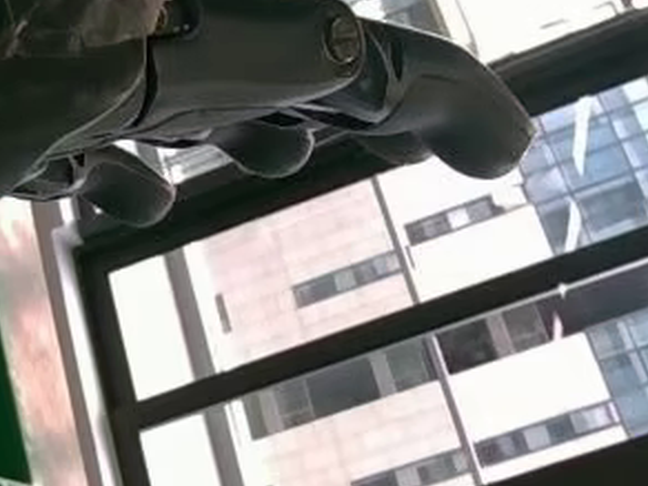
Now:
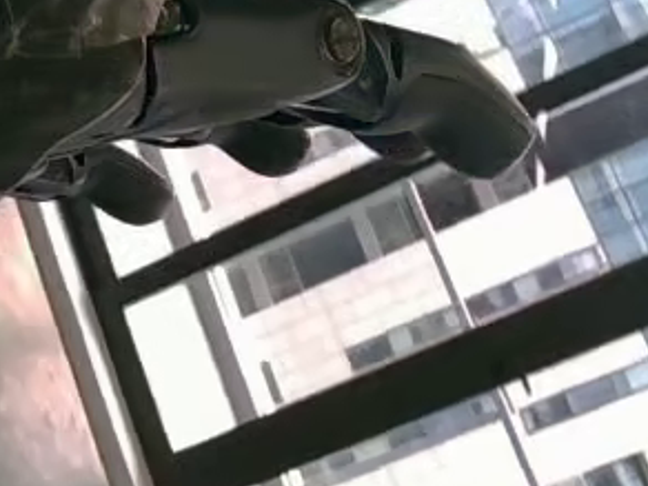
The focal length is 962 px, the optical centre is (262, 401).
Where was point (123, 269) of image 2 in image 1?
[143, 393]
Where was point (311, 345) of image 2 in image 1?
[318, 474]
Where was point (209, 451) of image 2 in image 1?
out of view
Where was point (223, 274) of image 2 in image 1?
[238, 401]
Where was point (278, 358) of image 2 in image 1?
[283, 484]
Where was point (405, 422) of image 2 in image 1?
out of view
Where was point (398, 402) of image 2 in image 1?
out of view
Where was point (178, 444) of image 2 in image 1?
out of view
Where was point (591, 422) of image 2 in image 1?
out of view
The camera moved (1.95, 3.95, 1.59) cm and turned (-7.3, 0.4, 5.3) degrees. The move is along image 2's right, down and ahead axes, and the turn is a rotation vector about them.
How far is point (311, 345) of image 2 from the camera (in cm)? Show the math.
In image 1: (318, 474)
Lens distortion: small
With the camera's turn undone = (318, 474) rotated by (7.3, -0.4, -5.3) degrees = (312, 346)
Shift in x = 312 - 311 = 1 px, too small to triangulate
Estimated depth ≈ 270.7 cm
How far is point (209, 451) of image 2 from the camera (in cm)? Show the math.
In image 1: out of view, so can't triangulate
Estimated depth ≈ 272.4 cm
